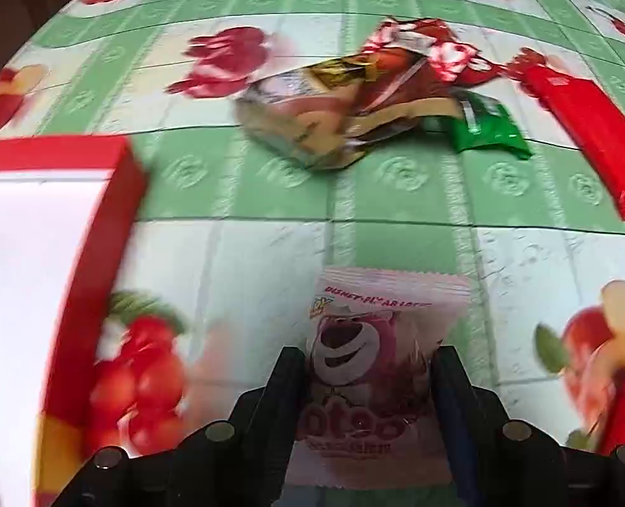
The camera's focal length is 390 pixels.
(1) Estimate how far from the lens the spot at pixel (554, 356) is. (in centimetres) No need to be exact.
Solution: about 12 cm
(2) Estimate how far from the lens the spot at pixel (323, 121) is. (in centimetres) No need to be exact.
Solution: about 13 cm
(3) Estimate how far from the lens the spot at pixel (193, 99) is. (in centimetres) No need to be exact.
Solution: about 21 cm
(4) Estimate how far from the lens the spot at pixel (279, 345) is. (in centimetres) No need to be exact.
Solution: about 13 cm
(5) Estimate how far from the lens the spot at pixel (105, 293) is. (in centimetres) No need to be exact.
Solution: about 14 cm
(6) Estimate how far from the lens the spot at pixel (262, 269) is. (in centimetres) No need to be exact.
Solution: about 15 cm
